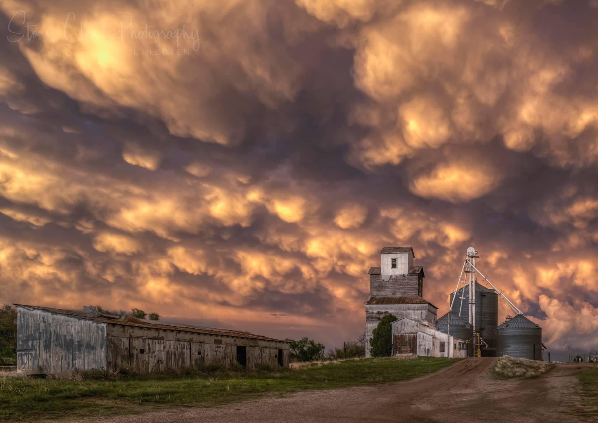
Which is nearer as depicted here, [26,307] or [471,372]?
[26,307]

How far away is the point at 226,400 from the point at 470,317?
57692mm

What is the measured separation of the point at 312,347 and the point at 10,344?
34.8 metres

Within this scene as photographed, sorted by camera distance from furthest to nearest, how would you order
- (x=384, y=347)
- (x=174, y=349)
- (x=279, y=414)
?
(x=384, y=347) → (x=174, y=349) → (x=279, y=414)

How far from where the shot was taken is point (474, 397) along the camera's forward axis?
23594 mm

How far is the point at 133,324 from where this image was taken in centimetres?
3166

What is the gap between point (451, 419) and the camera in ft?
55.2

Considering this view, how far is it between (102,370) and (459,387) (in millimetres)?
18623

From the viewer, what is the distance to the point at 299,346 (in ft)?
230

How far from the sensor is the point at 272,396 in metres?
23.0

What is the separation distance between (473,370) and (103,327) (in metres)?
25.3

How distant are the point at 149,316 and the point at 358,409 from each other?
48059 millimetres

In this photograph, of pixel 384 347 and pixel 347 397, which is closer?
pixel 347 397

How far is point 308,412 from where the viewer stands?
714 inches

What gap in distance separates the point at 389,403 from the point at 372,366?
23921mm

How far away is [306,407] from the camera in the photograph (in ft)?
64.0

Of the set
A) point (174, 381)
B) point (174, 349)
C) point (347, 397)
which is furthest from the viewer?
point (174, 349)

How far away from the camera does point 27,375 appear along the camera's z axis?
93.8ft

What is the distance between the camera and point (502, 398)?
2294 centimetres

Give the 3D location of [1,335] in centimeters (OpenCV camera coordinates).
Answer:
(-2992, 1245, 5462)

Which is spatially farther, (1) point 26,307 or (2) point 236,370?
(2) point 236,370

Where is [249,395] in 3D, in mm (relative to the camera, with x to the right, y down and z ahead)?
(-2078, 7774, 22969)

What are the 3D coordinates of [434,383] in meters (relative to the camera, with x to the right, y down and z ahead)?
(7.67, 9.72, 30.83)
